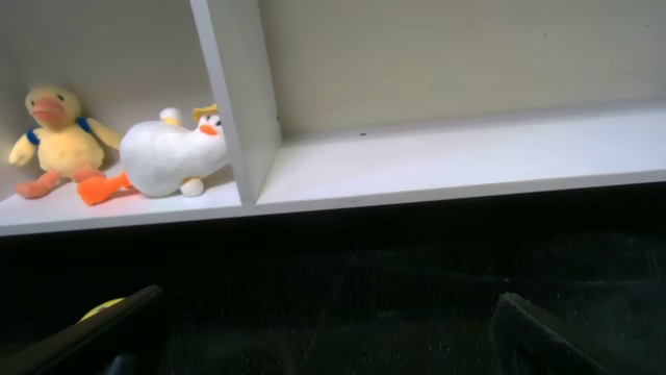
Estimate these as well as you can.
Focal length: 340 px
Query: Tell me how far the end effector's fingertips are from the white divider seen at (227,19).
Result: about 26.3 centimetres
